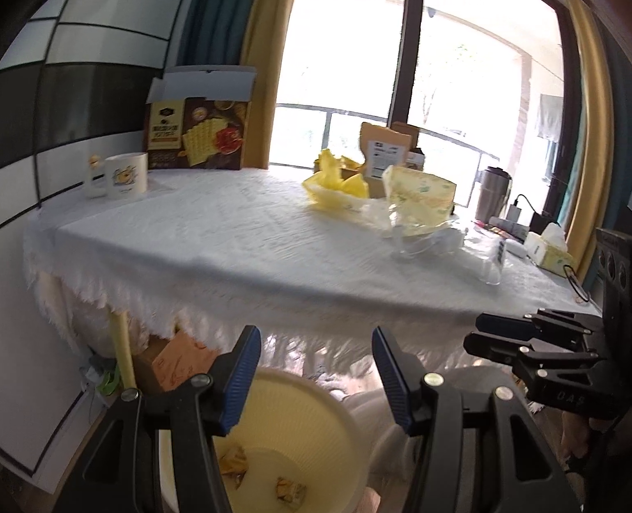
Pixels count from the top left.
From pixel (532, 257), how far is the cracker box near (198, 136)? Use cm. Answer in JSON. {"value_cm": 91.5}
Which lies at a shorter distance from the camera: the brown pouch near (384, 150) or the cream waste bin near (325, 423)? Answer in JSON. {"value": "cream waste bin"}
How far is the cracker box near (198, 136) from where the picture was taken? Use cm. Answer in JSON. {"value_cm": 62.2}
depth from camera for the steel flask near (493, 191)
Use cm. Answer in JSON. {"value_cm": 56.5}
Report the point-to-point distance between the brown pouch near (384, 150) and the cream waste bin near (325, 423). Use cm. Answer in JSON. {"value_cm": 58.5}
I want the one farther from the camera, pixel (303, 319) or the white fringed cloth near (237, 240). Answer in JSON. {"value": "white fringed cloth near (237, 240)"}
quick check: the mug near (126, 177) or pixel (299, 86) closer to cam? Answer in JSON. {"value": "mug near (126, 177)"}
